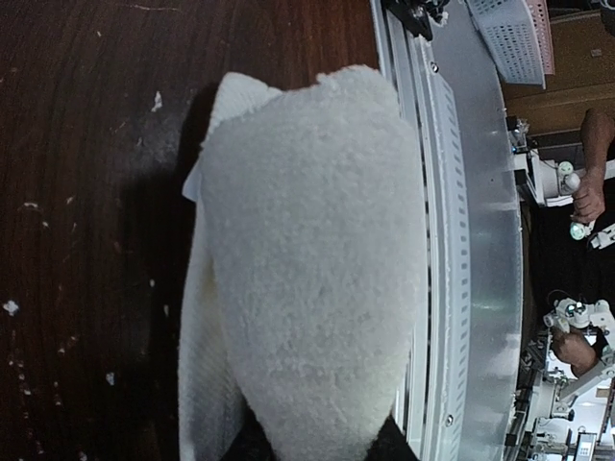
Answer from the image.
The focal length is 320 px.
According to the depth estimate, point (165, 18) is 7.5 centimetres from the camera.
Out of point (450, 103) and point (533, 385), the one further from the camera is point (533, 385).
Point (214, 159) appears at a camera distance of 6.2 centimetres.
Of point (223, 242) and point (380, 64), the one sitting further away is point (380, 64).
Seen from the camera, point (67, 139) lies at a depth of 5.8 centimetres.
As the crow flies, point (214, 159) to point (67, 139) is 3.8 centimetres.
